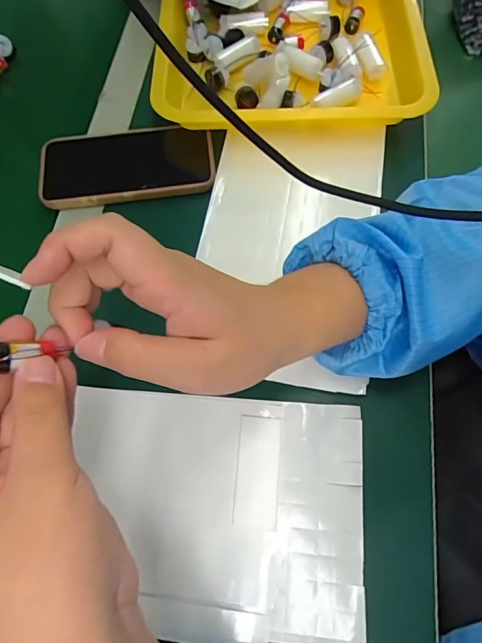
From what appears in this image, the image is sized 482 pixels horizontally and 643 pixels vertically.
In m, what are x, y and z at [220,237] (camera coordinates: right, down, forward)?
(-0.018, -0.074, 0.369)

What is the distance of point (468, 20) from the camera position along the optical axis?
1.53 m

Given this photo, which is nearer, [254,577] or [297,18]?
[254,577]

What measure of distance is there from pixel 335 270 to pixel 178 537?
209 millimetres

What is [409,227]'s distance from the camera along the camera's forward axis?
0.26m

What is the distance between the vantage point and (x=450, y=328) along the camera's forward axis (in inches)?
10.41

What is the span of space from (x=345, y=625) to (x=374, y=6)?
568 millimetres

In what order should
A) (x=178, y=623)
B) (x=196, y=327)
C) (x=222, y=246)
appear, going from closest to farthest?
(x=196, y=327)
(x=178, y=623)
(x=222, y=246)

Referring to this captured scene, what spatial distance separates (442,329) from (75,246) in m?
0.22

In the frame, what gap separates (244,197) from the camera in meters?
0.39

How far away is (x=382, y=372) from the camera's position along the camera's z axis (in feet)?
0.97

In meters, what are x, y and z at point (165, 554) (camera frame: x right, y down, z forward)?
(-0.051, 0.158, 0.284)

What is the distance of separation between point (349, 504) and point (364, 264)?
6.46 inches

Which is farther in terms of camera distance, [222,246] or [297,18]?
[297,18]

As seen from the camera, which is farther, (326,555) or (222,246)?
(222,246)

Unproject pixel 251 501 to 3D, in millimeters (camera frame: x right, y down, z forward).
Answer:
(8, 127, 295)

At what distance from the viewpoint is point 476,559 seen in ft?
0.88

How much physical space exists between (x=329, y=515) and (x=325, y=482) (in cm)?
2.2

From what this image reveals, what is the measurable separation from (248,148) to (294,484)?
1.044 feet

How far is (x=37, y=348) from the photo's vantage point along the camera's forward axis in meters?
0.20

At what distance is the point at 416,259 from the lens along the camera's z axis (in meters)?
0.25

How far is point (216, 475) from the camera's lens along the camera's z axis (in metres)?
0.30

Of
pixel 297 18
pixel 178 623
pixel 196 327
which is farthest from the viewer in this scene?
pixel 297 18
